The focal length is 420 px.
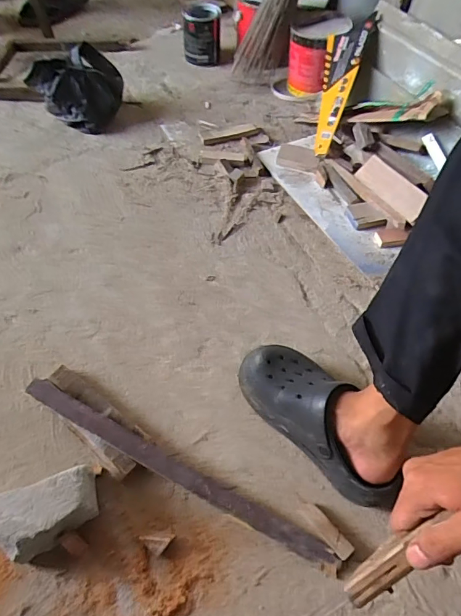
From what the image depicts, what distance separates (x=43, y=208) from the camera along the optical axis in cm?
90.2

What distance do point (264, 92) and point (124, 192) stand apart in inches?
20.97

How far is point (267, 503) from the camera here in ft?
1.93

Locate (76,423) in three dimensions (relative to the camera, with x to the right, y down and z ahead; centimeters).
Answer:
(-22.8, 17.0, 61.9)

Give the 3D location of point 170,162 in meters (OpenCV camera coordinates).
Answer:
(-0.141, -0.342, 0.985)

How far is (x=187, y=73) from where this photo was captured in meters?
1.21

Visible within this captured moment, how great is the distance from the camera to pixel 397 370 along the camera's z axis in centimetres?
51.0

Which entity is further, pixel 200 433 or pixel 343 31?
pixel 343 31

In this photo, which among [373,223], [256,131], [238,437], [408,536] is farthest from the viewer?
[256,131]

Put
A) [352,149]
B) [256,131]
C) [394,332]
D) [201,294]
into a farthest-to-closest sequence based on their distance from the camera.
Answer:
[256,131], [352,149], [201,294], [394,332]

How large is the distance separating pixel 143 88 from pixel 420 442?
3.581ft

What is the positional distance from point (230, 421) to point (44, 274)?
458 millimetres

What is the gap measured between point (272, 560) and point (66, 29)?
1593 mm

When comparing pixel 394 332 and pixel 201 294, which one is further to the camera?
pixel 201 294

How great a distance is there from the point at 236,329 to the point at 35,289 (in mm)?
387

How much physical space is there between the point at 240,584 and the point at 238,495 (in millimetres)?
103

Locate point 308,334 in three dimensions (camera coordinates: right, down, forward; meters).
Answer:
(0.138, 0.046, 0.745)

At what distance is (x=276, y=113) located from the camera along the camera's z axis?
3.627ft

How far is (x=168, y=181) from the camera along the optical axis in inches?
37.60

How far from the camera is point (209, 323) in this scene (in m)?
0.76

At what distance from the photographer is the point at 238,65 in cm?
118.3

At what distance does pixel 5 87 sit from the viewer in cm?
112.1
